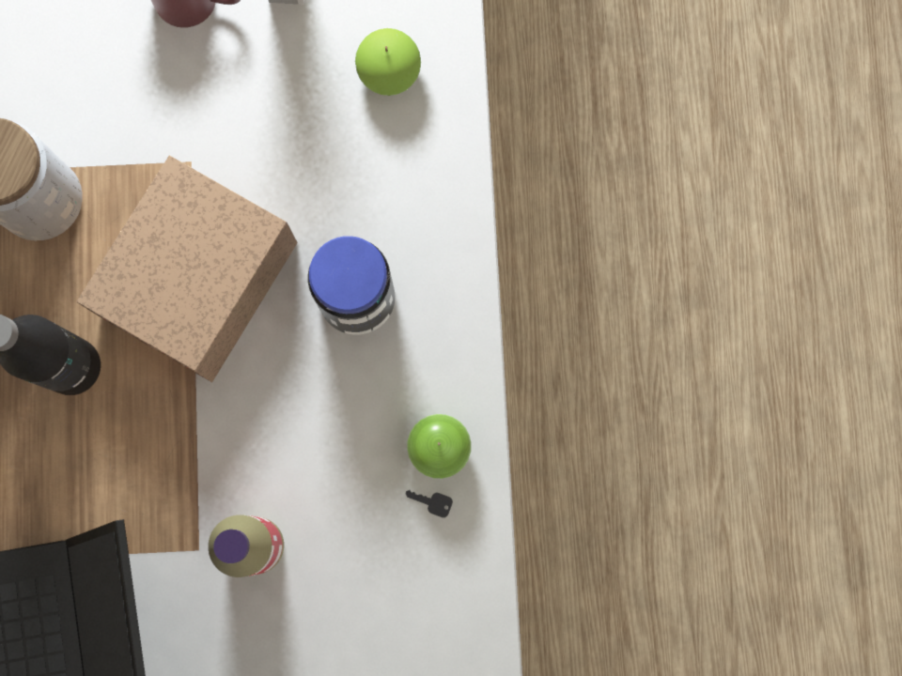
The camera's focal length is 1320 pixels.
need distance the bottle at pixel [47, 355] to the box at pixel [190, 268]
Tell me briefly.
Approximately 0.16 meters.
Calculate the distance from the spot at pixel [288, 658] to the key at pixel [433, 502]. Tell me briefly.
It comes to 0.21 meters.
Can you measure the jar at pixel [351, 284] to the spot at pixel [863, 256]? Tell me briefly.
Looks like 1.34 meters.
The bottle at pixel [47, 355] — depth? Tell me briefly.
Somewhere near 1.20 meters.
